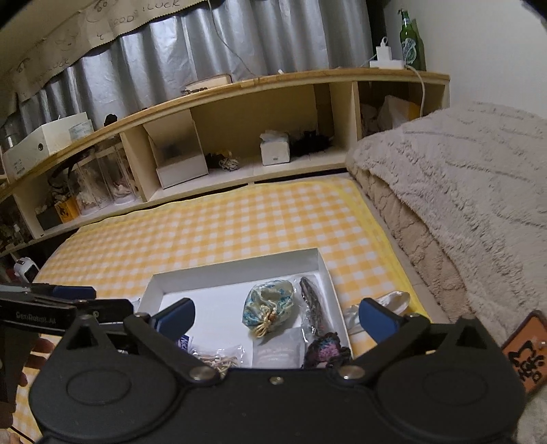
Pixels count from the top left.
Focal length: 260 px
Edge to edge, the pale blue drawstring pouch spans 9.3 centimeters.
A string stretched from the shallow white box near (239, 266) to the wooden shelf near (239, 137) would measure 62.7 centimeters.
